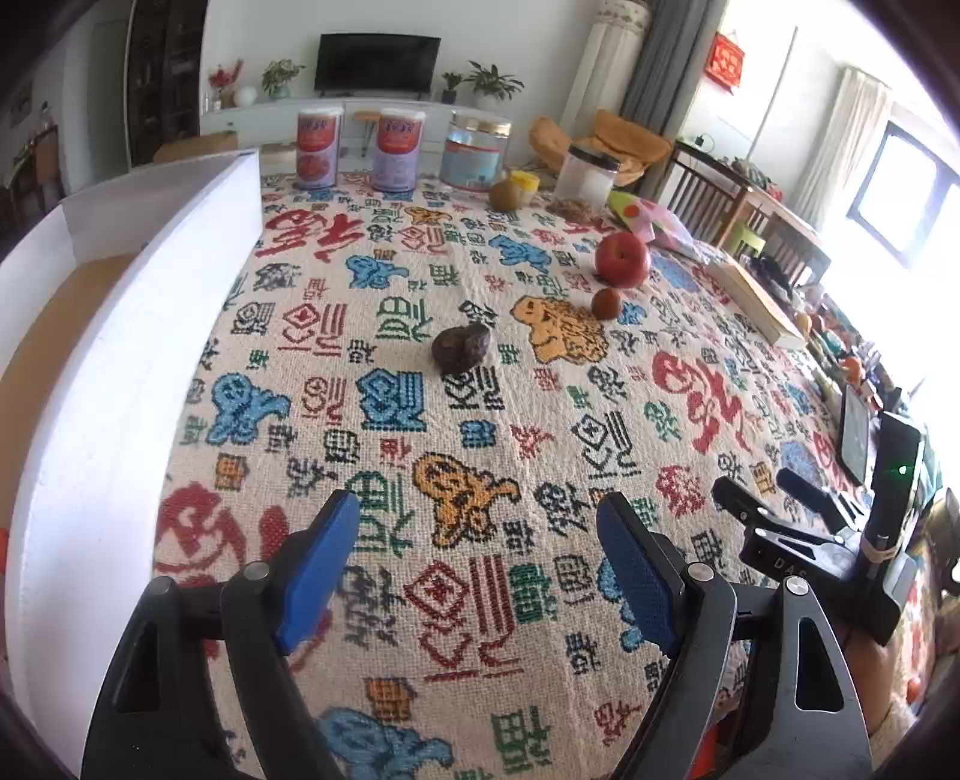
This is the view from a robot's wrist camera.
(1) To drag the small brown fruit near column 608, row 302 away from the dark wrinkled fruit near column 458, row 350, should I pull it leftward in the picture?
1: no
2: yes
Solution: 1
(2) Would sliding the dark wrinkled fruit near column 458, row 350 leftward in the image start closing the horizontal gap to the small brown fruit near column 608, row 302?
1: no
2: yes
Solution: 1
